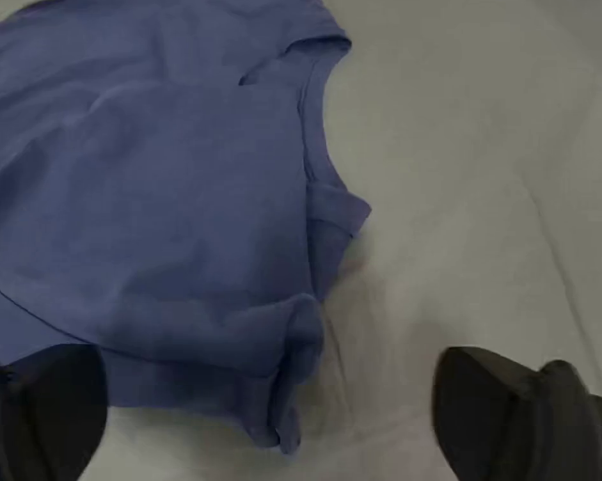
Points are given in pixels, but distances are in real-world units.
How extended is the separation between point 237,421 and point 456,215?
5.88 inches

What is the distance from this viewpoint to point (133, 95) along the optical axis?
0.217 m

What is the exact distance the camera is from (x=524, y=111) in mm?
233

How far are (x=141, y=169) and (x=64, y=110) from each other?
0.369 feet

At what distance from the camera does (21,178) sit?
0.206 m

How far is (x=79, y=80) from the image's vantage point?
244mm

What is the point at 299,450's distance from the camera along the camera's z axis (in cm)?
13.4

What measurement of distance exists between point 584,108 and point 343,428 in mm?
305

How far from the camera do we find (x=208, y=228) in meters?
0.199

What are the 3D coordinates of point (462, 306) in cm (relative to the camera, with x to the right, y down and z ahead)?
(7.7, 3.3, 16.4)

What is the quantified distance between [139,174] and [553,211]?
250 mm

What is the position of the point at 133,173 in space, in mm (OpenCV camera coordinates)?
(-98, -37, 195)

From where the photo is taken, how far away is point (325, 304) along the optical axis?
6.74 inches

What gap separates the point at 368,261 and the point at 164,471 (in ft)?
0.433

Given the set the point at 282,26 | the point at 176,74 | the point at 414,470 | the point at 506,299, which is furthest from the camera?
the point at 282,26

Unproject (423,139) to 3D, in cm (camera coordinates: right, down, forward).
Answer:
(7.8, -6.2, 21.6)

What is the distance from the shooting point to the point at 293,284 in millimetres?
187

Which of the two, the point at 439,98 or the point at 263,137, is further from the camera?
the point at 439,98

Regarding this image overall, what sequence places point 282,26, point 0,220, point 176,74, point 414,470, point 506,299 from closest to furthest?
point 414,470 < point 506,299 < point 0,220 < point 176,74 < point 282,26

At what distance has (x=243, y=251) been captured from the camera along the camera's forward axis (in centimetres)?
19.3

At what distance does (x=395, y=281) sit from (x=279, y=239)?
0.215 ft

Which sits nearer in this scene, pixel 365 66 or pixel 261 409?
pixel 261 409
